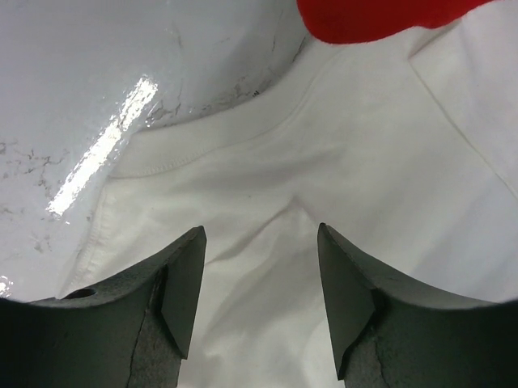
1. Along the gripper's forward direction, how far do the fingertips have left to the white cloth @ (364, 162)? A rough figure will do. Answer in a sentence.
The fingertips would come level with the white cloth @ (364, 162) after a forward move of 6 cm.
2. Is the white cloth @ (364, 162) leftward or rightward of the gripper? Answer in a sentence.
To bring the tool in line with the white cloth @ (364, 162), nudge it right.
